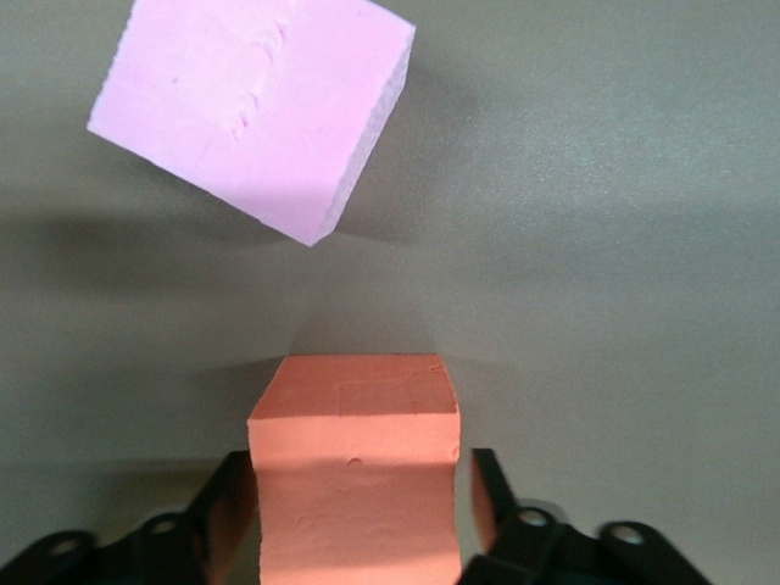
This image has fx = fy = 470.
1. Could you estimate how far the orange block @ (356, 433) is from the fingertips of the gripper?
Around 34 mm, I'd say.
